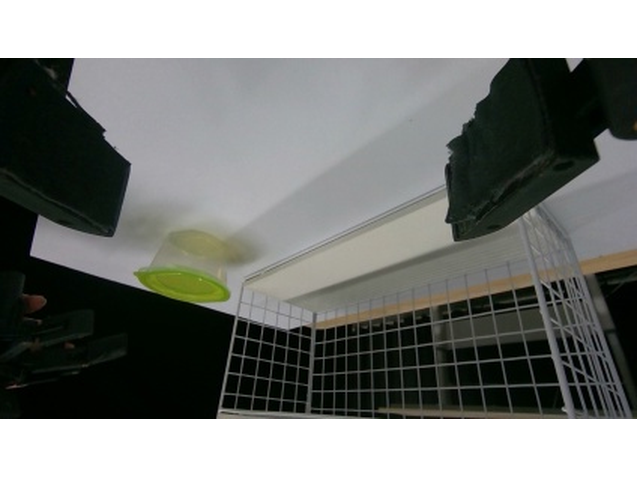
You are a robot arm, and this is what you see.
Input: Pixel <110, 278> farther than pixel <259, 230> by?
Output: Pixel <110, 278> is 0.177 m farther back.
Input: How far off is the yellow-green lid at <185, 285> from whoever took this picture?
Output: 0.392 m.
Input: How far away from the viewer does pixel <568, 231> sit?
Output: 0.333 m, roughly.
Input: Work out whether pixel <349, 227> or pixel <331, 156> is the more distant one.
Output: The farther one is pixel <349, 227>.
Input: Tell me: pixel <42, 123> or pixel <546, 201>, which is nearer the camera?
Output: Looks like pixel <42, 123>.
